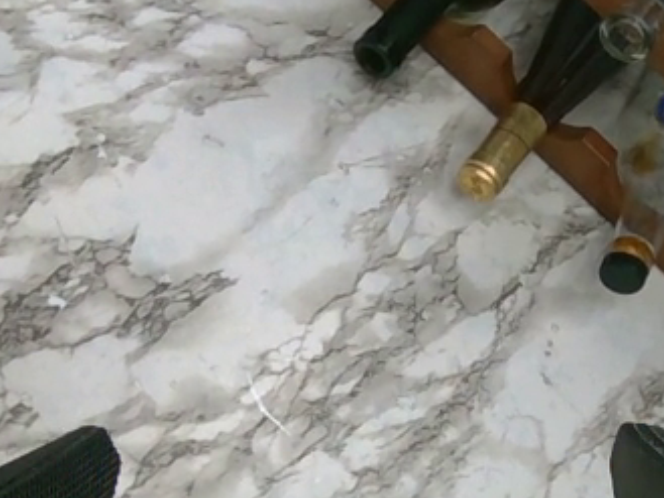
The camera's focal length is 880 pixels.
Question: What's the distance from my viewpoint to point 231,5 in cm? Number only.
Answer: 54.6

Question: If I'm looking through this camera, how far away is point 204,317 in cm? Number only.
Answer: 46.4

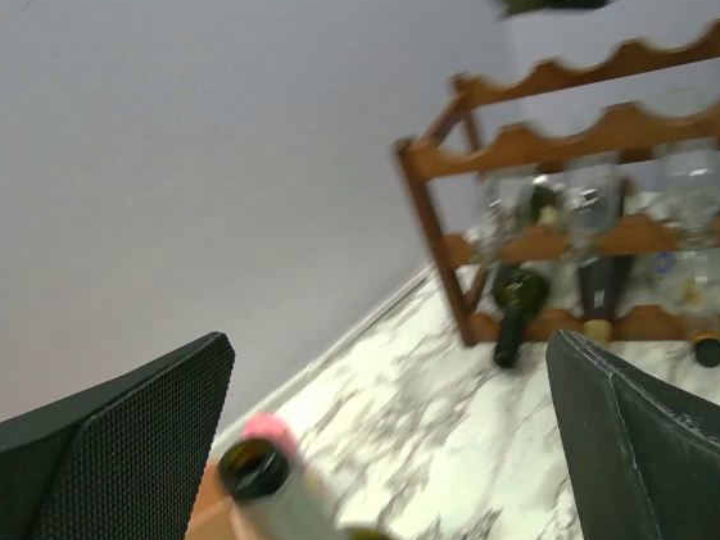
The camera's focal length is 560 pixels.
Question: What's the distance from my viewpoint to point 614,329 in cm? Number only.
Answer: 57.4

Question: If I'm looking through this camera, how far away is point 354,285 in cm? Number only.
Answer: 80.3

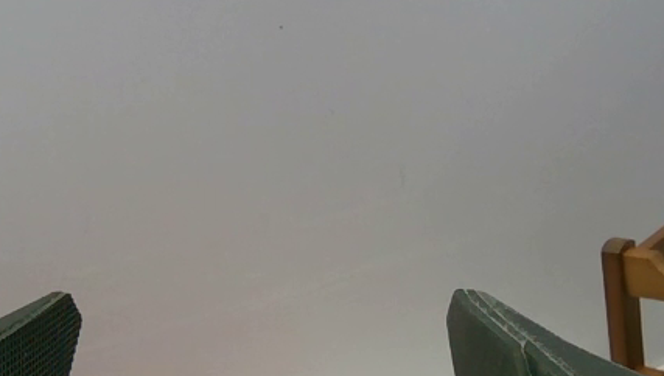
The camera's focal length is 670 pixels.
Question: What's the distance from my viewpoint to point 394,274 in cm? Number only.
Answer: 71.3

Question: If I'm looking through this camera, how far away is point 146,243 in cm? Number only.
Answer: 63.1

